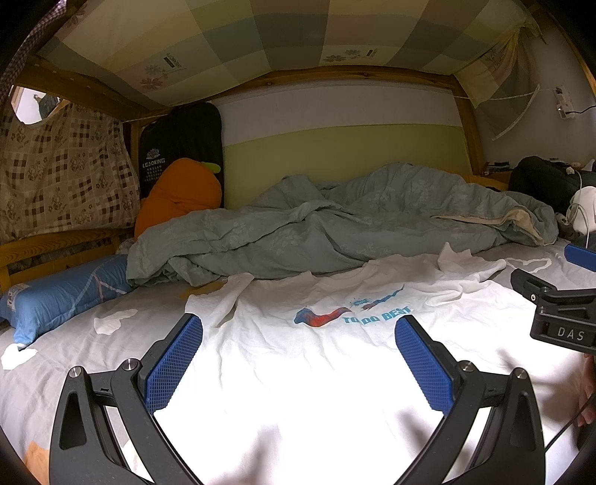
The z-distance from the camera to the point at column 424, row 106 is 995 mm.
The range from the camera to the point at column 312, row 195 is 922 mm.
From where the picture was taken, the point at column 437, row 224 is about 543 mm away.
